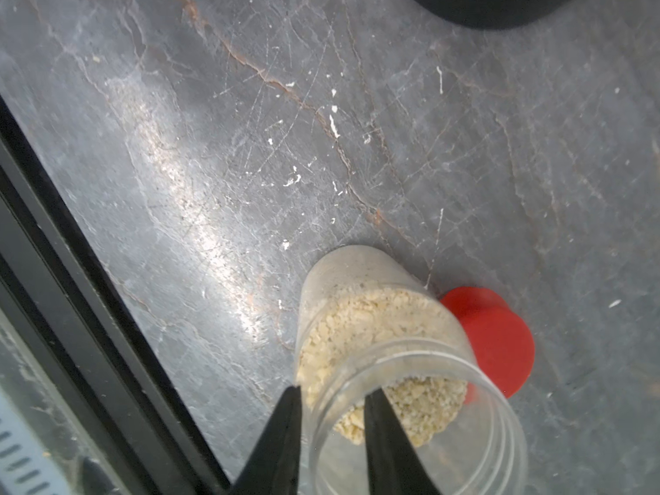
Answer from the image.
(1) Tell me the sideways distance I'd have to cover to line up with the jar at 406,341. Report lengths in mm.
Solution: 24 millimeters to the right
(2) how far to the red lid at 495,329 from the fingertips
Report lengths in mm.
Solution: about 139 millimeters
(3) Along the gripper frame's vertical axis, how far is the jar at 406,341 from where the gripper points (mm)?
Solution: 14 millimeters up
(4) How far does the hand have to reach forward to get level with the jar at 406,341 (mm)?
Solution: about 10 millimeters
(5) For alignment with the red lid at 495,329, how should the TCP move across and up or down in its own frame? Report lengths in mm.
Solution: 103 millimeters to the right and 47 millimeters down
